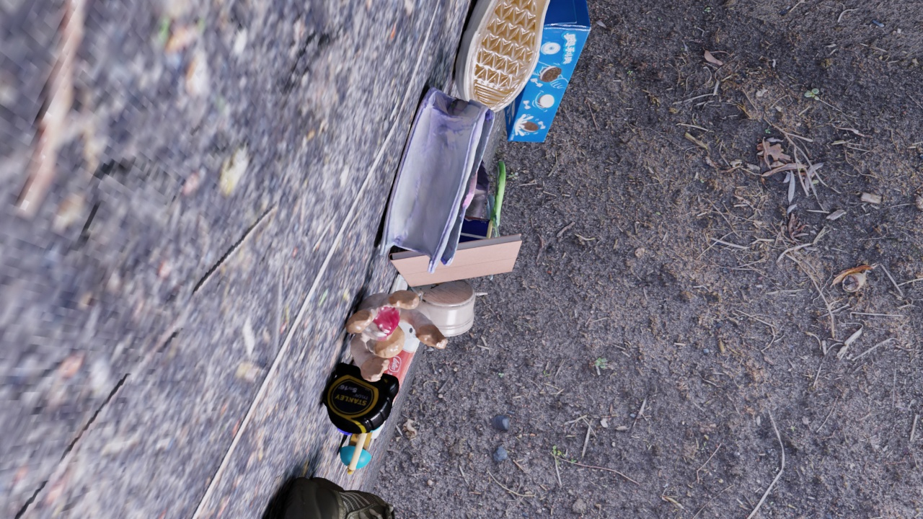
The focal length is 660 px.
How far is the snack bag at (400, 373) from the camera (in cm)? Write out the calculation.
Opposite edges: (413, 330), (372, 437)
True size across the view ~ 17.6 cm
Size in pixels = sqrt((413 - 372)**2 + (437 - 330)**2) = 115 px
Depth = focal length * true size / size in pixels = 660 * 17.6 / 115 = 101.0 cm
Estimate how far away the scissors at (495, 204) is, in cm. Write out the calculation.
Opposite edges: (501, 160), (492, 237)
True size across the view ~ 11.1 cm
Size in pixels = sqrt((501 - 492)**2 + (237 - 160)**2) = 78 px
Depth = focal length * true size / size in pixels = 660 * 11.1 / 78 = 93.9 cm
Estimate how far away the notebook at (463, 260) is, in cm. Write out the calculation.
Opposite edges: (390, 263), (521, 242)
True size across the view ~ 16.0 cm
Size in pixels = sqrt((521 - 390)**2 + (263 - 242)**2) = 133 px
Depth = focal length * true size / size in pixels = 660 * 16.0 / 133 = 79.4 cm
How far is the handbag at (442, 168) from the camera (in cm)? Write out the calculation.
Opposite edges: (478, 102), (427, 270)
True size across the view ~ 16.5 cm
Size in pixels = sqrt((478 - 427)**2 + (270 - 102)**2) = 176 px
Depth = focal length * true size / size in pixels = 660 * 16.5 / 176 = 61.9 cm
